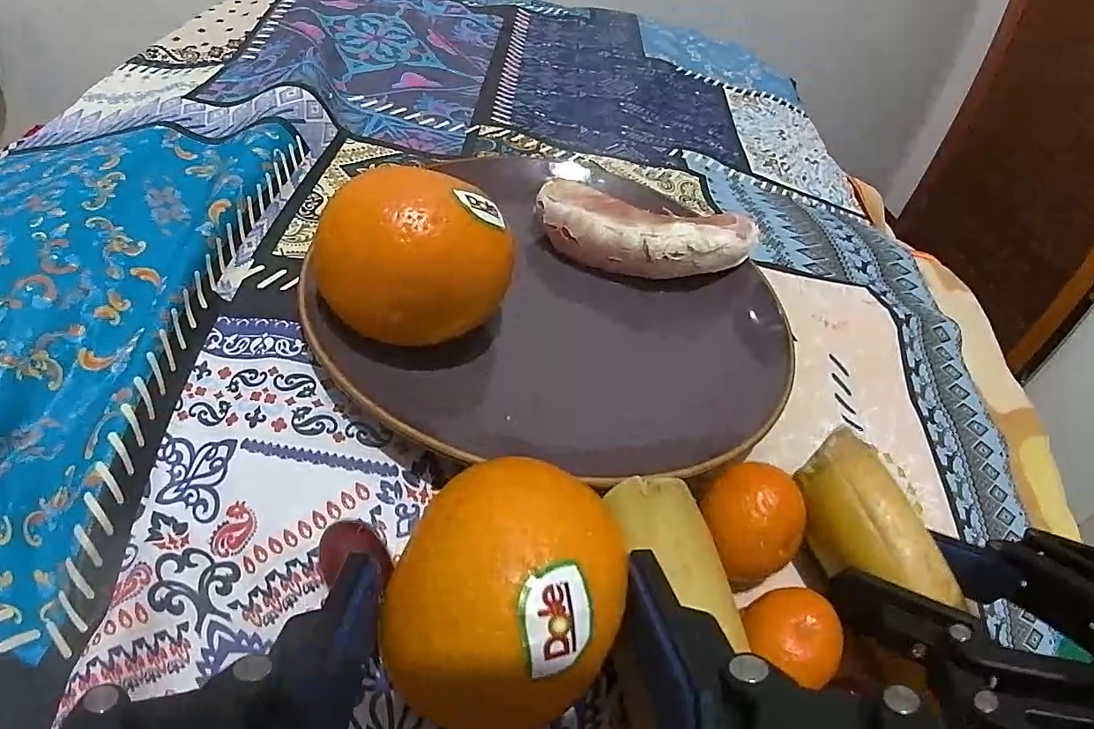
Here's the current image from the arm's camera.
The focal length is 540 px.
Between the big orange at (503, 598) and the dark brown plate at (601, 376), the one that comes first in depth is the big orange.
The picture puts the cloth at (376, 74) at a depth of 13 inches.
